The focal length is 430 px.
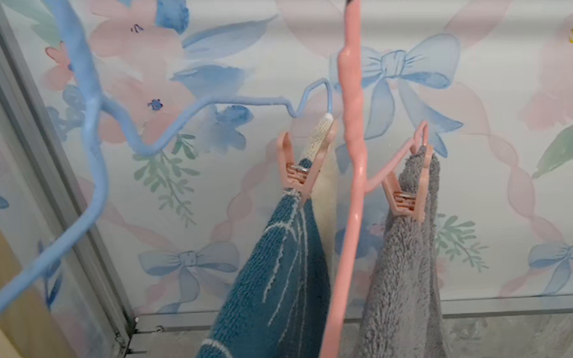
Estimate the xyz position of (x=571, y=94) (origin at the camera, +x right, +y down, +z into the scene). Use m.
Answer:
(0.332, -0.092, 0.463)

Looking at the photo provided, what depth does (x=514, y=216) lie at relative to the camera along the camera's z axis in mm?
577

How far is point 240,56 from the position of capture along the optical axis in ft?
1.490

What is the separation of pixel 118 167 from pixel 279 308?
365 mm

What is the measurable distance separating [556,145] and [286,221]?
0.420m

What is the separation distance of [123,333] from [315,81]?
18.38 inches

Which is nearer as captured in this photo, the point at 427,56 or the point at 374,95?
the point at 427,56

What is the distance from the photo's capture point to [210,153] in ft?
1.744

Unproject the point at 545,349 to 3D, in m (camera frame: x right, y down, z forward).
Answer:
(0.365, 0.221, 0.595)

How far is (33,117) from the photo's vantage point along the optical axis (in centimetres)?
48.8

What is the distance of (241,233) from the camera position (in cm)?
61.2

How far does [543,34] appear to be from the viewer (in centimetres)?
42.4

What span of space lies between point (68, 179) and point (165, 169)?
0.110 meters

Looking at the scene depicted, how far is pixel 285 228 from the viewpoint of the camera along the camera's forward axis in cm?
26.0

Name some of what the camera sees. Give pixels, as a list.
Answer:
- light blue wire hanger [81, 75]
- pink wire hanger [352, 113]
- plain grey fluffy towel [395, 340]

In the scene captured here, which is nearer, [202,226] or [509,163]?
[509,163]

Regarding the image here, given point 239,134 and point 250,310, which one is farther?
point 239,134

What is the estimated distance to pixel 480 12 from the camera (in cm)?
41.3
